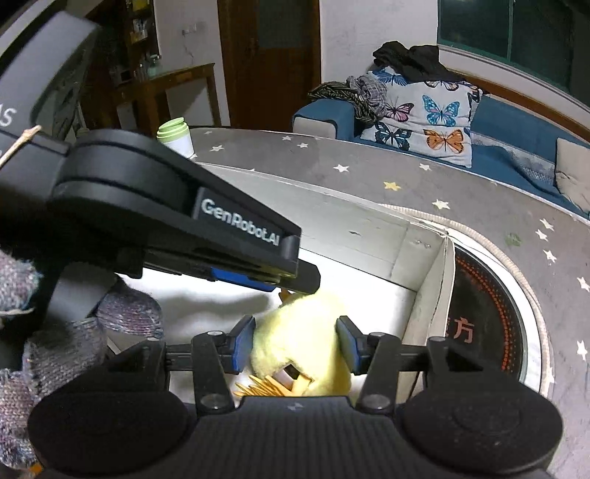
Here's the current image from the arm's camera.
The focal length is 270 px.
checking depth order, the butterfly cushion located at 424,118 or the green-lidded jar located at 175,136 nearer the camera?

The green-lidded jar

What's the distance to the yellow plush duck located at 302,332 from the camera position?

5.1 inches

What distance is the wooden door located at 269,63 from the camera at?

73.8 inches

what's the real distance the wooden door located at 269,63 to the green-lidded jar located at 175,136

79.2 inches

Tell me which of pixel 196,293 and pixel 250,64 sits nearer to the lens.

Pixel 196,293

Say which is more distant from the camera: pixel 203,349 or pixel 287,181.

Pixel 287,181

